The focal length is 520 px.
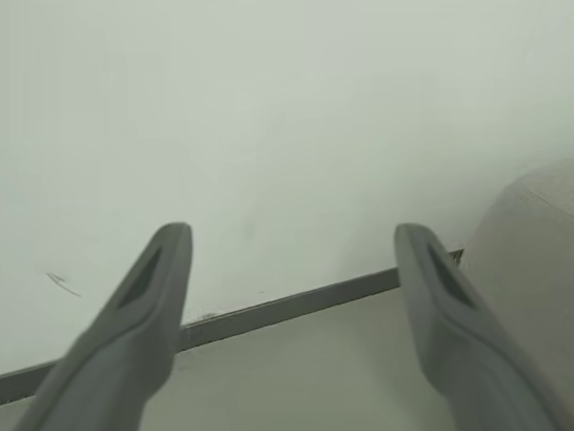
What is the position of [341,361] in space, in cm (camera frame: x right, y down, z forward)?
(8.2, 21.6, 78.7)

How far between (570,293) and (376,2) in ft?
1.386

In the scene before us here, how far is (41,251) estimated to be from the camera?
2.098 ft

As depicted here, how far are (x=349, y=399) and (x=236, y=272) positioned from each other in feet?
0.775

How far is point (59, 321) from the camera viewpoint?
69.4 cm

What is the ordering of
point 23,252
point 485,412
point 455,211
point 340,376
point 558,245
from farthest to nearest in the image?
point 455,211 → point 340,376 → point 23,252 → point 558,245 → point 485,412

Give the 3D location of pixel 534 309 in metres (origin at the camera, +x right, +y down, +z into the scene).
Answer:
(0.266, 0.101, 0.554)

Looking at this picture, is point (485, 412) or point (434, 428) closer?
point (485, 412)

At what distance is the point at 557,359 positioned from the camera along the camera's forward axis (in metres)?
0.535

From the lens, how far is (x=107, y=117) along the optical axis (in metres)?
0.594

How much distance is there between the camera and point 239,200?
71.9 centimetres

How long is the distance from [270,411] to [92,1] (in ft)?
1.801

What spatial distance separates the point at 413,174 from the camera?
830mm

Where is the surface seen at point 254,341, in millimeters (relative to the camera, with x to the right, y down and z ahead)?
(-49, 194, 818)

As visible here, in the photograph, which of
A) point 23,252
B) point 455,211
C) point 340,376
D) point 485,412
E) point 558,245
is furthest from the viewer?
point 455,211

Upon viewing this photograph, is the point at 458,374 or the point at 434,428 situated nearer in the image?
the point at 458,374

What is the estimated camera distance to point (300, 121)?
698 mm

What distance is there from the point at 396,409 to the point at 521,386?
701 millimetres

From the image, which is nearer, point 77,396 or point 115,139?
point 77,396

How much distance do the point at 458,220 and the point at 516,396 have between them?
0.909 meters

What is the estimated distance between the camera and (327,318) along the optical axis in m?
0.868

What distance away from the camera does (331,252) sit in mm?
835

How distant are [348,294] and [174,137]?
0.422m
